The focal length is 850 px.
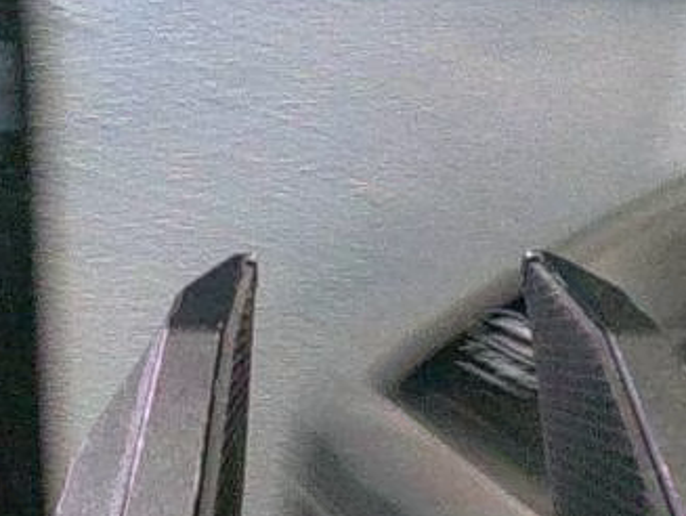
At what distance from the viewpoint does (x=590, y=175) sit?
0.695 metres

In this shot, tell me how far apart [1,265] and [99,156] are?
7.5cm

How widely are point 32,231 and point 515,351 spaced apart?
0.235m

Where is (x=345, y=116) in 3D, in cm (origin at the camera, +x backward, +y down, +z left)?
(-49.8, -8.4, -0.1)

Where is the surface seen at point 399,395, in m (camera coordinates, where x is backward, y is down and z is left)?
(-0.351, 0.054, -0.022)

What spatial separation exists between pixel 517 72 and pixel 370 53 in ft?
0.477

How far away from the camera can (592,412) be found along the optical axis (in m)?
0.089

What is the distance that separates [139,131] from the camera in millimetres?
417

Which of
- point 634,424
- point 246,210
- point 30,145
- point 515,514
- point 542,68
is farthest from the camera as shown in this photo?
point 542,68

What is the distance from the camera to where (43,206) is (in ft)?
1.342

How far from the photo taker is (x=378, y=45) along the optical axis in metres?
0.496

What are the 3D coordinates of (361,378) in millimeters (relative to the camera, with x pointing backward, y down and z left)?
(-366, 50, -8)

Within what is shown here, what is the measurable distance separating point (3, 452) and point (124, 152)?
19.1 centimetres

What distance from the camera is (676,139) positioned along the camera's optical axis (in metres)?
0.745

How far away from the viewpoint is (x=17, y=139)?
0.391 meters

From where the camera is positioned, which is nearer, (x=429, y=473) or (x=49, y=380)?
(x=429, y=473)

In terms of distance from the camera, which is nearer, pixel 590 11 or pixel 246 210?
pixel 246 210

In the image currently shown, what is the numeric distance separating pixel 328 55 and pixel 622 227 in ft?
0.611

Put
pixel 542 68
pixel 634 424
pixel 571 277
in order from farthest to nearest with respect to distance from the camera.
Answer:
pixel 542 68 > pixel 571 277 > pixel 634 424

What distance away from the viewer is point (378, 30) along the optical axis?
19.36 inches

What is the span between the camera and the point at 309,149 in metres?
0.489

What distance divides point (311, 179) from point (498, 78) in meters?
0.168

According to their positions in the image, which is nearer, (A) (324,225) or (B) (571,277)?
(B) (571,277)
